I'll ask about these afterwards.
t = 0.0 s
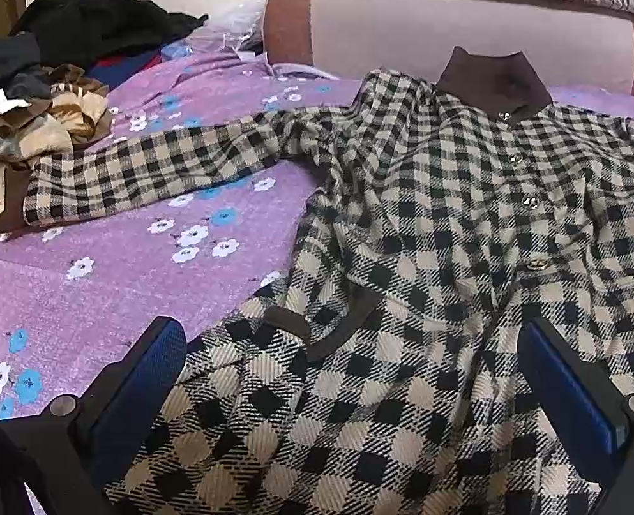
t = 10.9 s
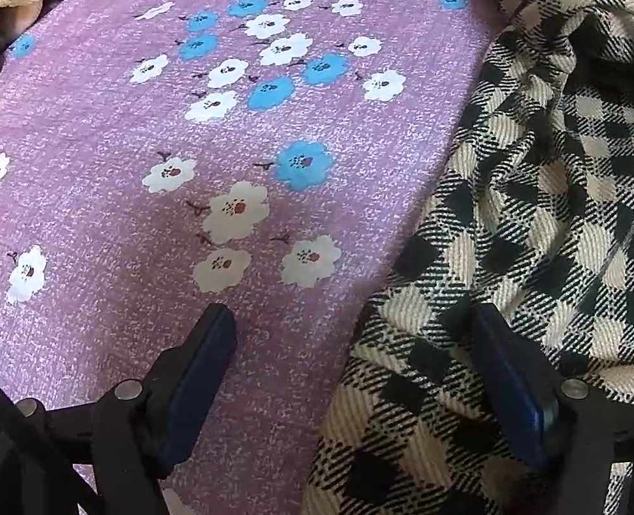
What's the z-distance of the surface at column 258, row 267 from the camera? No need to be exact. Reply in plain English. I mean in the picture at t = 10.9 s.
The distance from the camera to the surface at column 258, row 267 is 5 in.
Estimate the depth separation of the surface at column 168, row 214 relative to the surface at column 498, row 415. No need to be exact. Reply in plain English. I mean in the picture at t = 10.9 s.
Seen from the camera, the surface at column 168, row 214 lies further off than the surface at column 498, row 415 by about 2 in.
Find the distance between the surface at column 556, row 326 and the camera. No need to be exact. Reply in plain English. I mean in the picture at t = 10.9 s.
The surface at column 556, row 326 appears at a camera distance of 4 in.
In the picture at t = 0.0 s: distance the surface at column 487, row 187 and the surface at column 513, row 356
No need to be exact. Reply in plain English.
Measured point to point, the surface at column 487, row 187 and the surface at column 513, row 356 are 7 in apart.
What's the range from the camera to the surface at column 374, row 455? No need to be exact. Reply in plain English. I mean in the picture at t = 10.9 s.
From the lens, the surface at column 374, row 455 is about 3 in away.
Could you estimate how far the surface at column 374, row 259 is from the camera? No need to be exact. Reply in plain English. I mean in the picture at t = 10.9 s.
The estimated depth of the surface at column 374, row 259 from the camera is 5 in.
